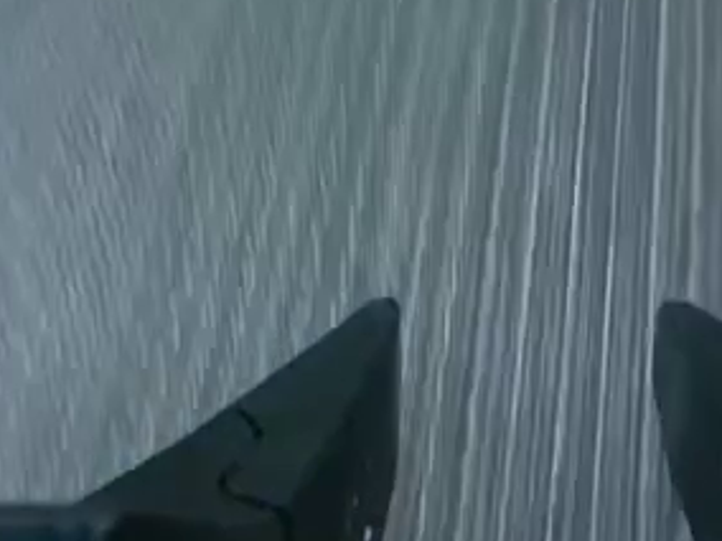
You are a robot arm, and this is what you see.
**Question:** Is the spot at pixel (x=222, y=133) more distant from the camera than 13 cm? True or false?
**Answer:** True.

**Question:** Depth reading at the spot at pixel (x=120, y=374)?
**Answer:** Roughly 16.6 cm.

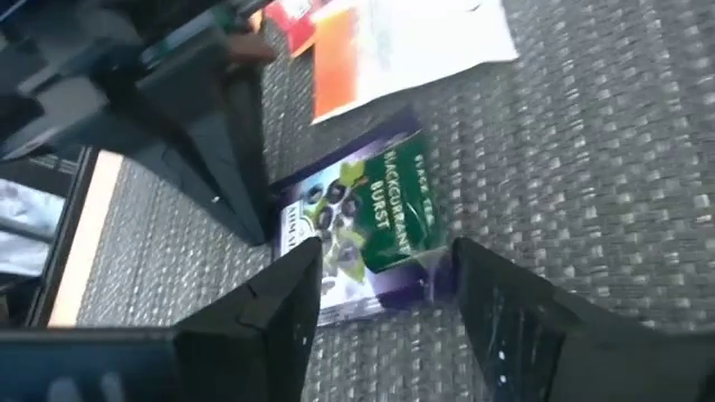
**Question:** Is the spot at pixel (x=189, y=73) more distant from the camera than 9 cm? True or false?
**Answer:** True.

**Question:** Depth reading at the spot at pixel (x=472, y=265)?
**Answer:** Roughly 9.8 cm.

